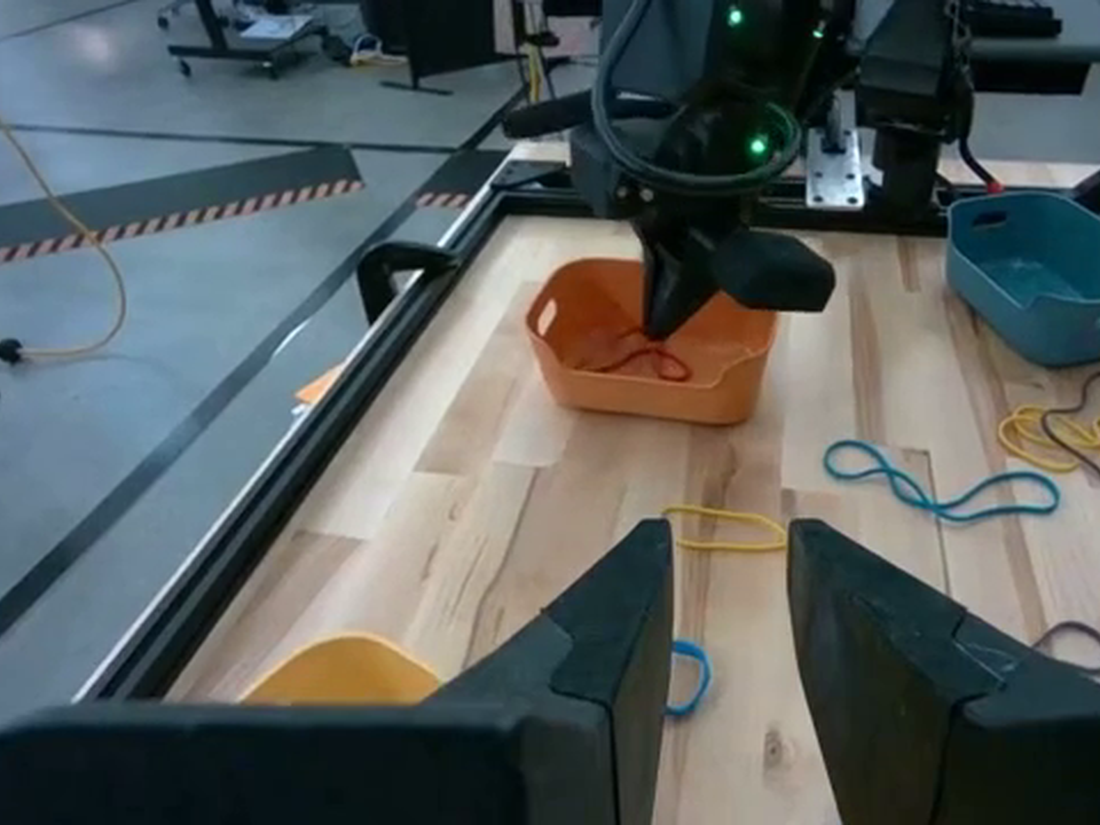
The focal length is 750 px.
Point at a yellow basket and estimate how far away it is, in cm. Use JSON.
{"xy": [344, 672], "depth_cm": 29.3}
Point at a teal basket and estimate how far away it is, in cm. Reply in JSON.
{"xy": [1053, 317], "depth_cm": 47.8}
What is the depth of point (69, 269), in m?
2.42
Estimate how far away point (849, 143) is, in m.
0.74
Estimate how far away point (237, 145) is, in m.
3.19
